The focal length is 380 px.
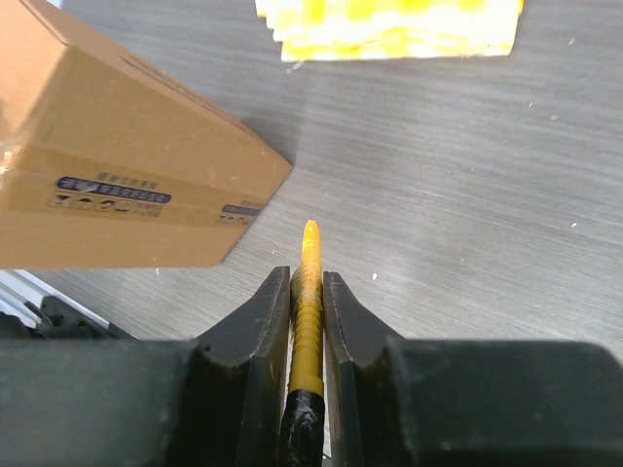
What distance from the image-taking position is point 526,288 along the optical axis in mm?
322

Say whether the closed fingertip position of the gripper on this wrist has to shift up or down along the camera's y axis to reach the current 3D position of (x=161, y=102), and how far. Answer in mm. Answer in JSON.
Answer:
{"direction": "up", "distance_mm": 98}

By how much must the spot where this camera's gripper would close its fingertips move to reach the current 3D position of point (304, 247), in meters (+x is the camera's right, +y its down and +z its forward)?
(-0.001, -0.012, 0.019)

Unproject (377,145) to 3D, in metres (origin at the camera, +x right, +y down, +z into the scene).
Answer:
(0.063, -0.086, 0.376)

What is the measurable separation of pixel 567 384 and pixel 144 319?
52.3 centimetres

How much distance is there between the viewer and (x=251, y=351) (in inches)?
2.75

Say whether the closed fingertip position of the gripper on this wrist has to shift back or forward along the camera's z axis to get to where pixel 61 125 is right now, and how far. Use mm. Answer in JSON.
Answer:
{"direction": "forward", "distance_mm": 49}

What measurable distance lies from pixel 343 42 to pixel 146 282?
1.206 feet

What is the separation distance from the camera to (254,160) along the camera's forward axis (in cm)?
34.4

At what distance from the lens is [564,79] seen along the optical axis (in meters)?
0.315

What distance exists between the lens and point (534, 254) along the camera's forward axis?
0.320 metres

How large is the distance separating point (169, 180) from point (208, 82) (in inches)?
8.95

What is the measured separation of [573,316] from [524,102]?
0.185m

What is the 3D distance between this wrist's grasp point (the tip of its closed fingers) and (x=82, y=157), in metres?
0.160

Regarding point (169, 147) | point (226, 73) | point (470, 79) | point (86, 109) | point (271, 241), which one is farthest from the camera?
point (226, 73)

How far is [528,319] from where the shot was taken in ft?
1.052

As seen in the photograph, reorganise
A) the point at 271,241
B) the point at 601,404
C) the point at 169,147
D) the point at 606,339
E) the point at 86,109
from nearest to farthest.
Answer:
the point at 601,404 < the point at 86,109 < the point at 169,147 < the point at 606,339 < the point at 271,241

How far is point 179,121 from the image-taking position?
0.251m

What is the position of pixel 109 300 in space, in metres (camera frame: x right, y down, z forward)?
(-0.275, 0.091, 0.511)

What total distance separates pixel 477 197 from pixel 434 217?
0.041 meters

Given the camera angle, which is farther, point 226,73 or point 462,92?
point 226,73

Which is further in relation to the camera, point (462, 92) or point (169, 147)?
point (462, 92)

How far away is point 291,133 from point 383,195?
122 millimetres

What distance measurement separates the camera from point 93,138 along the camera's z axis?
0.216 meters

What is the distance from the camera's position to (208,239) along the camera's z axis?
381 mm

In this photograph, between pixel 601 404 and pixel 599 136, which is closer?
pixel 601 404

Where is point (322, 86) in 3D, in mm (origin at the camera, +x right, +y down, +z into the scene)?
(10, -155, 400)
